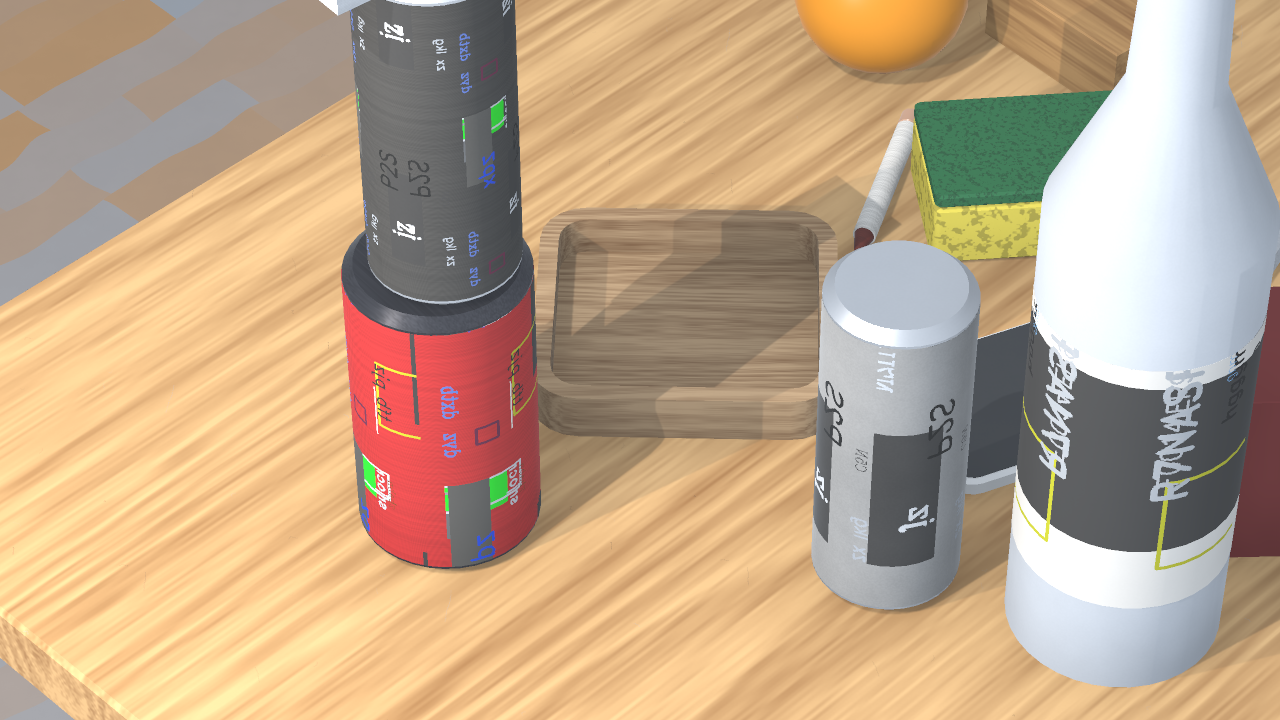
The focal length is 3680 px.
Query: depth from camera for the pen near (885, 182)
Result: Approx. 1.46m
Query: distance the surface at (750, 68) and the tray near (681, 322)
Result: Approx. 0.16m
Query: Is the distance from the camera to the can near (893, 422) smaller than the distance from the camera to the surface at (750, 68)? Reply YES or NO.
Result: YES
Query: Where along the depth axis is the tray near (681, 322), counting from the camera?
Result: Approx. 1.41m
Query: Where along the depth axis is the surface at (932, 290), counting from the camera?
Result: Approx. 1.23m
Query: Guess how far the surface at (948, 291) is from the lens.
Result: Approx. 1.22m
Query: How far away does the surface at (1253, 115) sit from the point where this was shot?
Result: Approx. 1.50m
